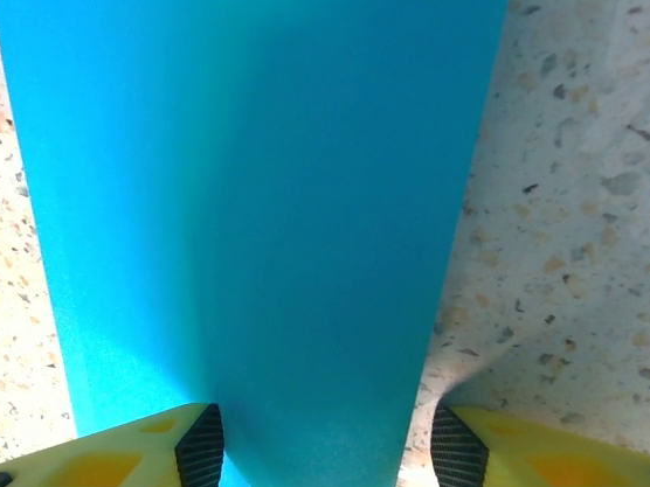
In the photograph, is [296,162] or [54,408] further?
[54,408]

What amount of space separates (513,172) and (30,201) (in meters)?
0.099

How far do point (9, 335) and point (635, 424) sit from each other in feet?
0.480

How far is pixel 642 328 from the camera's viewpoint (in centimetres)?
7.2

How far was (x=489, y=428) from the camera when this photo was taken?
0.248ft

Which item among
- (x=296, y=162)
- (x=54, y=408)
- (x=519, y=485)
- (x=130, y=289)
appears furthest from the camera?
(x=54, y=408)

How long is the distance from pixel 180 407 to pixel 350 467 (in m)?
0.041

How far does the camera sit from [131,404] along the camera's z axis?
0.116 meters

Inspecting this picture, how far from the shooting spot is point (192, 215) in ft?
0.291

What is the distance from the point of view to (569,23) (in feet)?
0.200

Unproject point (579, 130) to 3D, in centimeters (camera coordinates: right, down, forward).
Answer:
(3.6, -1.6, 6.5)

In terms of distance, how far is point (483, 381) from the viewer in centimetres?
8.4

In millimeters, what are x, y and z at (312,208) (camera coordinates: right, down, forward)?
(-2, -6, 81)

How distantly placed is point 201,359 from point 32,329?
5.2cm

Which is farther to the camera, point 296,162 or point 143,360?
point 143,360

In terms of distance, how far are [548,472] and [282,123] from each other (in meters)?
0.069

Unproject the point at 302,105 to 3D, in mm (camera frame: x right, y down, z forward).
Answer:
(-4, -22, 75)

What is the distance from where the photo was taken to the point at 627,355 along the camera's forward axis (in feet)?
0.245

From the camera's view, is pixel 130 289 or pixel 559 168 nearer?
pixel 559 168

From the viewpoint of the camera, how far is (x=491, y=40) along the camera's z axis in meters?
0.064

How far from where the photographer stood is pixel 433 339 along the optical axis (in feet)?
0.276

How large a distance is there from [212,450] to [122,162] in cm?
5.8

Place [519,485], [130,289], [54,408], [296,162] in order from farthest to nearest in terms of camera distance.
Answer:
[54,408]
[130,289]
[296,162]
[519,485]
